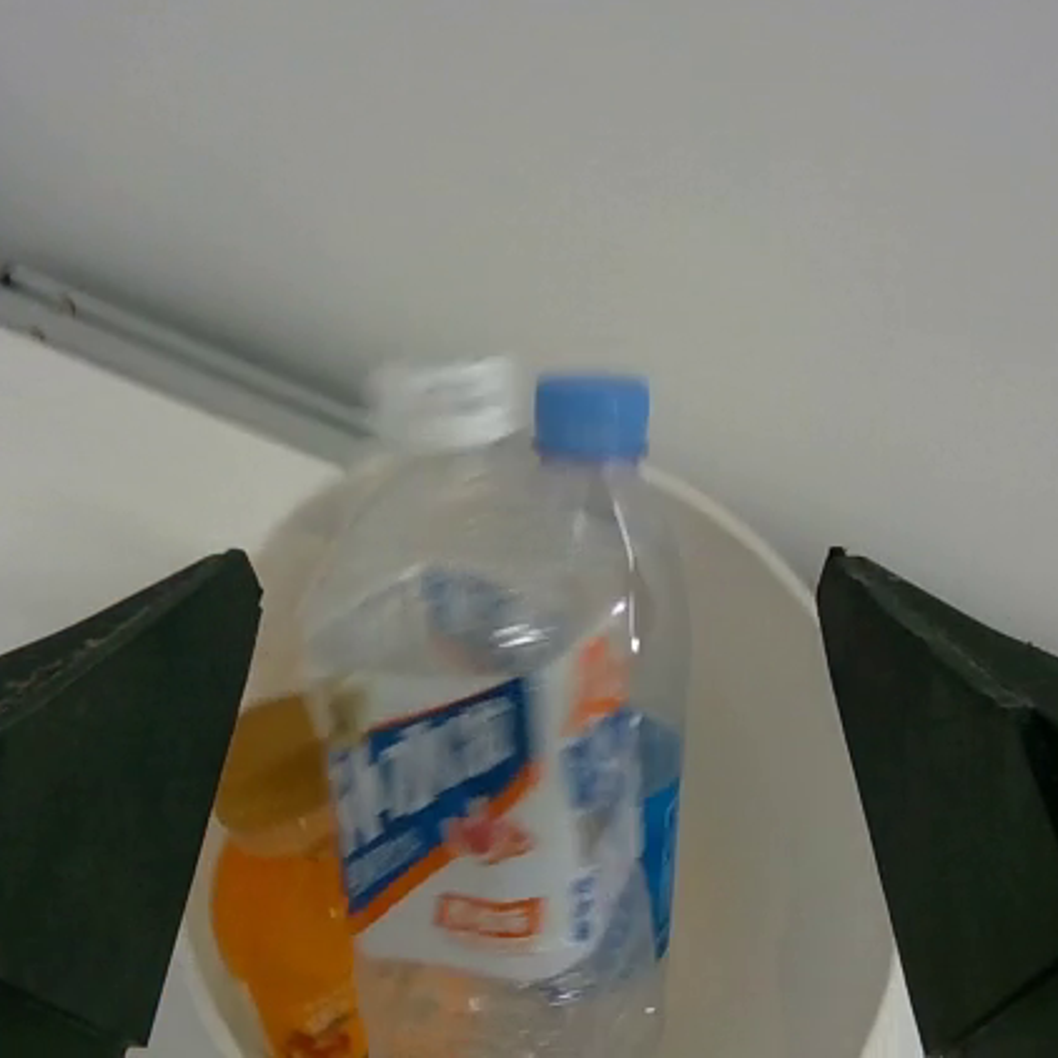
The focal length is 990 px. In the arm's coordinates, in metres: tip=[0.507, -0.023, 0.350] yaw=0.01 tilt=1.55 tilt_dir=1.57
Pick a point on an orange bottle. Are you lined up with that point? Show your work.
Orange bottle: pixel (284, 921)
Where the gripper would land, going straight down: (389, 817)
Error right in the image ≈ -0.019 m
Error up in the image ≈ -0.020 m
Image right, in the arm's axes = (cos(yaw), sin(yaw)) = (cos(0.01), sin(0.01)) = (1.000, 0.010)
Image up, in the arm's axes = (-sin(yaw), cos(yaw)) = (-0.010, 1.000)
Move = error right × image right + error up × image up = -0.019 × (1.000, 0.010) + (-0.020) × (-0.010, 1.000) = (-0.019, -0.020) m
Goal = tip + move = (0.507, -0.023) + (-0.019, -0.020) = (0.488, -0.043) m
Distance to move = √((-0.019)² + (-0.020)²) = 0.028 m
Lined up (within 0.02 m)? 0.028 ≥ 0.02, so no
